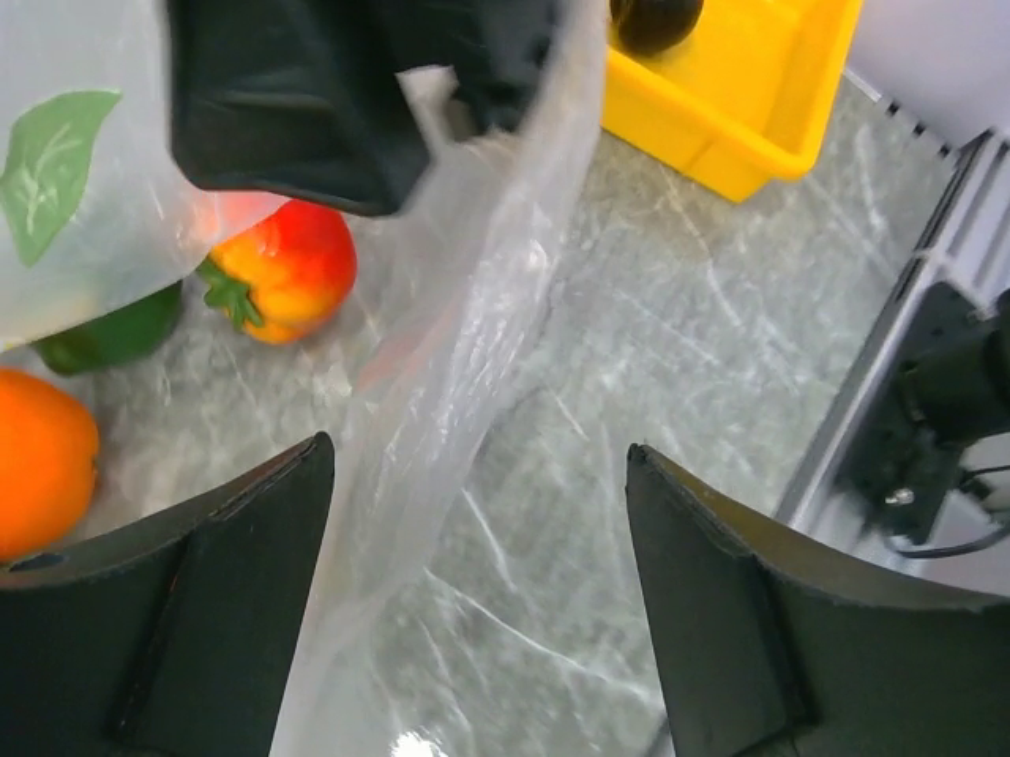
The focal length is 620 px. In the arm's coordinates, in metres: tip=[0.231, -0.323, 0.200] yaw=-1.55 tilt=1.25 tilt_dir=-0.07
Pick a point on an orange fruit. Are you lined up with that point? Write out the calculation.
Orange fruit: at (48, 429)
Going straight down, the gripper lands at: (399, 538)
Error right in the image ≈ -0.149 m
Error up in the image ≈ 0.032 m
Image right, in the arm's axes = (cos(yaw), sin(yaw)) = (cos(-1.55), sin(-1.55)) = (0.021, -1.000)
Image up, in the arm's axes = (-sin(yaw), cos(yaw)) = (1.000, 0.021)
Move = error right * image right + error up * image up = -0.149 * (0.021, -1.000) + 0.032 * (1.000, 0.021) = (0.029, 0.150) m
Target = tip + move = (0.231, -0.323) + (0.029, 0.150) = (0.260, -0.173) m
Distance to move = sqrt(0.029^2 + 0.150^2) = 0.153 m
Lined up (within 0.02 m)? 0.153 >= 0.02, so no
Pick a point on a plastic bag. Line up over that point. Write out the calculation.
Plastic bag: at (103, 224)
Going straight down, the gripper lands at: (399, 538)
Error right in the image ≈ -0.114 m
Error up in the image ≈ 0.080 m
Image right, in the arm's axes = (cos(yaw), sin(yaw)) = (cos(-1.55), sin(-1.55)) = (0.021, -1.000)
Image up, in the arm's axes = (-sin(yaw), cos(yaw)) = (1.000, 0.021)
Move = error right * image right + error up * image up = -0.114 * (0.021, -1.000) + 0.080 * (1.000, 0.021) = (0.078, 0.116) m
Target = tip + move = (0.231, -0.323) + (0.078, 0.116) = (0.309, -0.207) m
Distance to move = sqrt(0.078^2 + 0.116^2) = 0.140 m
Lined up already (within 0.02 m)? 0.140 >= 0.02, so no
